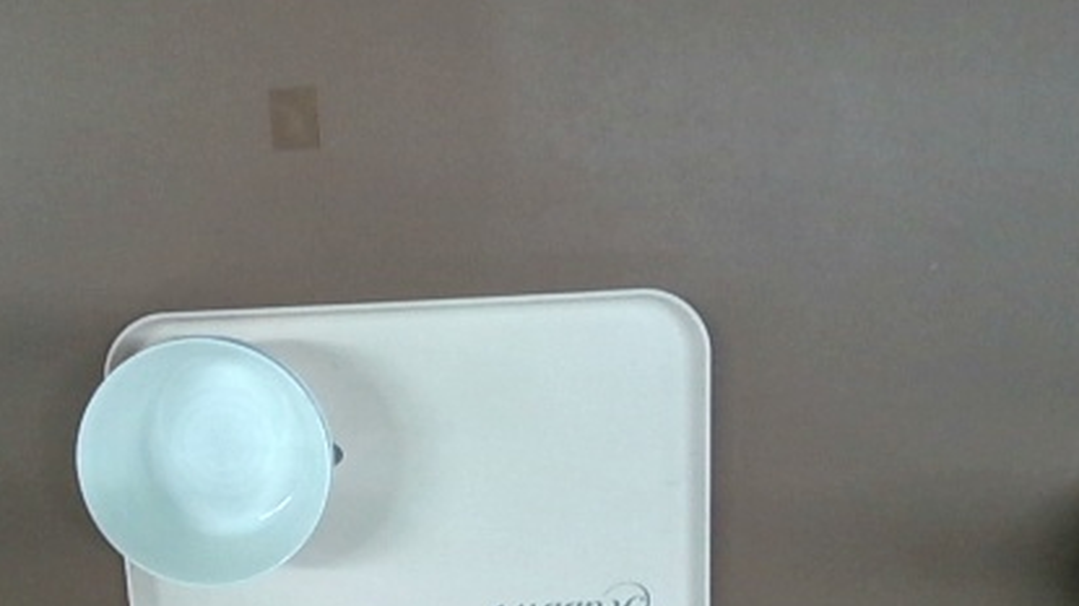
the light blue cup @ (204, 451) breadth: 11.9 cm
